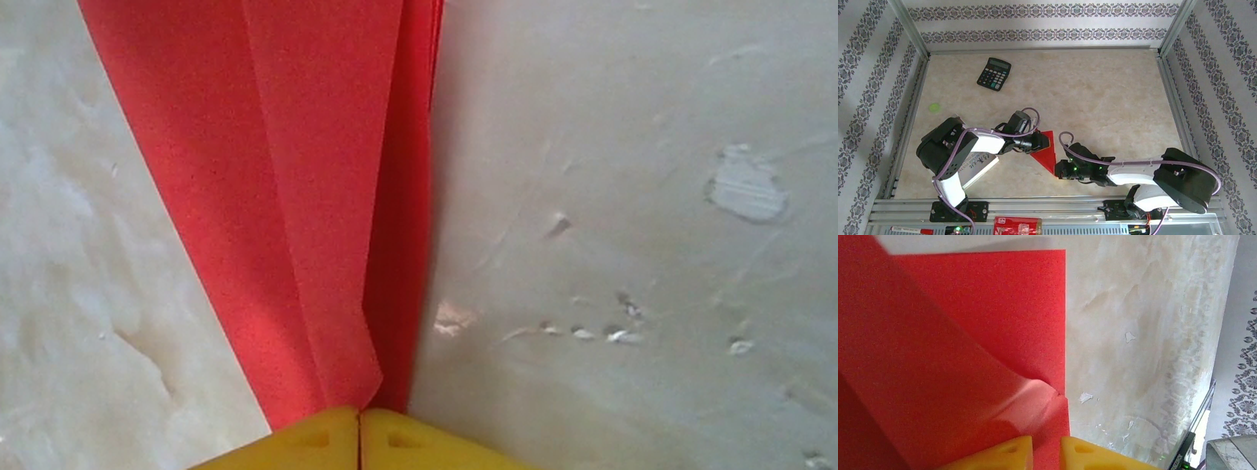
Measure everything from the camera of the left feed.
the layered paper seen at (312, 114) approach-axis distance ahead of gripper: 2.2 cm.
